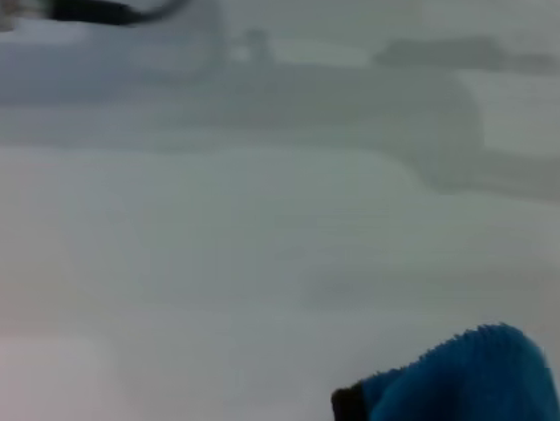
For the log: distance between the point at (259,118) and the point at (9,318)? In inches, please. Just the number.

4.5

The point at (259,118) is how far from the camera? In inches, please. Just the number.

11.9

Depth order question: does the point at (9,318) come after the point at (506,28) going away from the camera?

No

How far is the point at (522,165) from where the picture was taken? In inches, please. Just the number.

11.7

What's the camera depth reading for the point at (20,75)? In inches, please. Just the number.

12.1

Please compute the straight-line distance between the point at (250,209) and the point at (522,165). In inches, please. Just the number.

4.2

Quick one: depth of the point at (250,209)? In inches, please. Just the number.

10.8

